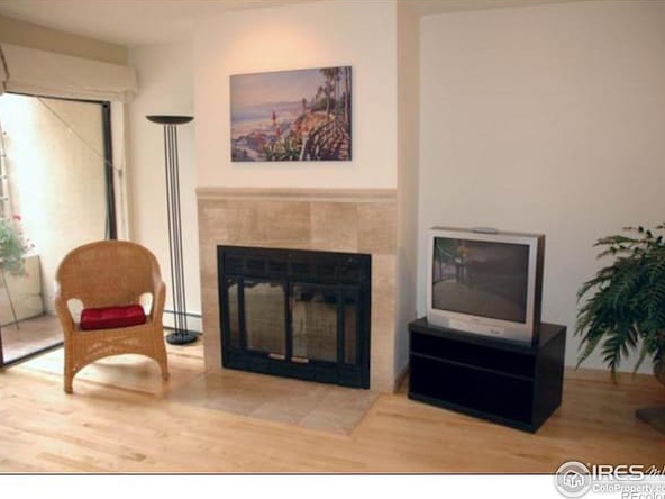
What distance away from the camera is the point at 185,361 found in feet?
11.1

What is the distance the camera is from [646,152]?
8.95 feet

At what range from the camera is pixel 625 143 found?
2.76 m

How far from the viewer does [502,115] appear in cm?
297

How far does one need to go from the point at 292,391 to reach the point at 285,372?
0.19 m

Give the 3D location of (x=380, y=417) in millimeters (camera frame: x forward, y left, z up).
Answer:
(2626, -221, -776)

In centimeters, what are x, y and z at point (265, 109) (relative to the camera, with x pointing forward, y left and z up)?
(286, 34, 71)

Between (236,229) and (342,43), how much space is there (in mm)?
1114

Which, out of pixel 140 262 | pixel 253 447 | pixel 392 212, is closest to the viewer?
pixel 253 447

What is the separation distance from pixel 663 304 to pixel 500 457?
2.82ft

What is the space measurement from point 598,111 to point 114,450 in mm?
2701

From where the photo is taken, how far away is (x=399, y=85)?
268 centimetres

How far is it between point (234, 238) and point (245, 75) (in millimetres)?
856

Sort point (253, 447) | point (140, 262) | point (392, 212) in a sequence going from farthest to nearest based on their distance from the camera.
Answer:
1. point (140, 262)
2. point (392, 212)
3. point (253, 447)

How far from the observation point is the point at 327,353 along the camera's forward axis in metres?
3.00

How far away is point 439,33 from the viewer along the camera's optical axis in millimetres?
2999

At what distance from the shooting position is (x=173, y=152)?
3.74 meters

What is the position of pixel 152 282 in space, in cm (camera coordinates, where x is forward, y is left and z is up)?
(331, 105, -19)

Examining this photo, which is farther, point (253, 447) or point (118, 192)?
point (118, 192)

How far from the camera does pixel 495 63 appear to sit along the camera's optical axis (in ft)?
9.60

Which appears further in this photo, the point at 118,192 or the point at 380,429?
the point at 118,192

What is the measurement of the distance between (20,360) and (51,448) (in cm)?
120
